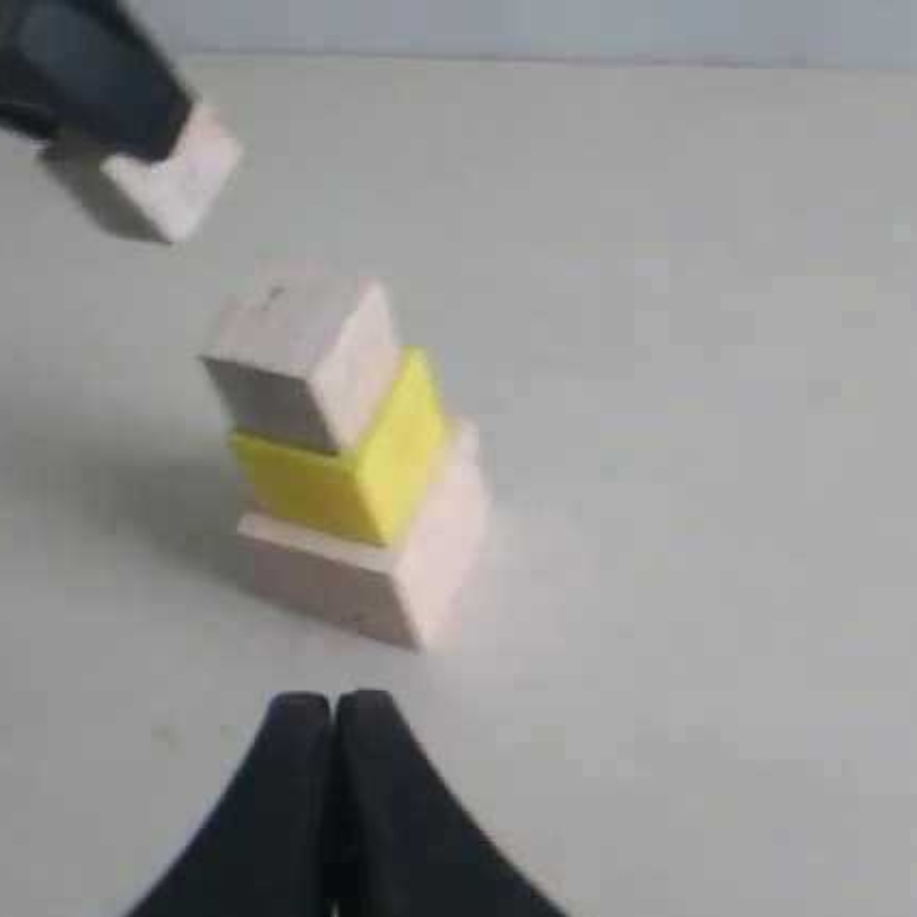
I'm about to grab the small wood cube located at 303,354. How wide is it? I need it in millimetres.
71 millimeters
